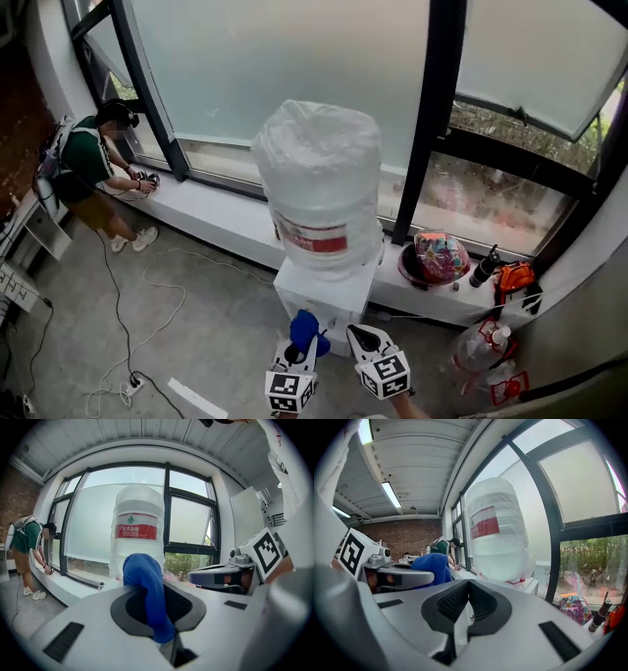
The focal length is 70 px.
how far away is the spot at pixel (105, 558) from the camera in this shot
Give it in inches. Around 32.1 inches.
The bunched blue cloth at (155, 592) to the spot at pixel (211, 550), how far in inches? 44.0 inches or so.
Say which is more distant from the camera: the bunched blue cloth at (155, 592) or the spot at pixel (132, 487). The spot at pixel (132, 487), I'd say.
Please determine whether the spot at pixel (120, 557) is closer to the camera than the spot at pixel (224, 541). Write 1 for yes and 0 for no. 1
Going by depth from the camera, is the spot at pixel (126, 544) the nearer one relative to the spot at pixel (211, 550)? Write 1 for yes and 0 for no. 1
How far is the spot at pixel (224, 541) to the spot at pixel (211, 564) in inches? The distance is about 15.9 inches.
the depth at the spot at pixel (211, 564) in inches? Maybe 40.2 inches.
